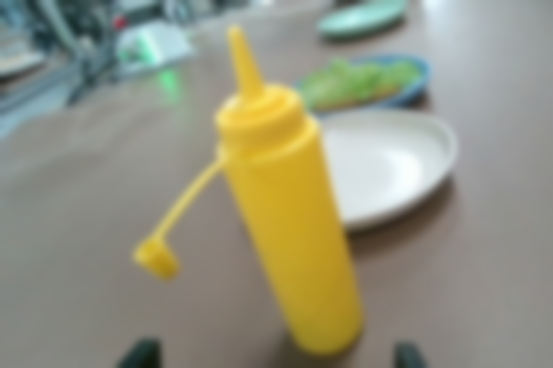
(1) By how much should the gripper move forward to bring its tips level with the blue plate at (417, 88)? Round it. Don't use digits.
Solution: Thirty-two centimetres
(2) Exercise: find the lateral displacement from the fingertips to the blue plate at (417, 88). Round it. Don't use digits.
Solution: Right: fourteen centimetres
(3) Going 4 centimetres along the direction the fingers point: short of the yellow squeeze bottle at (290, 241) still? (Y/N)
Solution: N
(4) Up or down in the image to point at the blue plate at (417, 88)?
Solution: Up
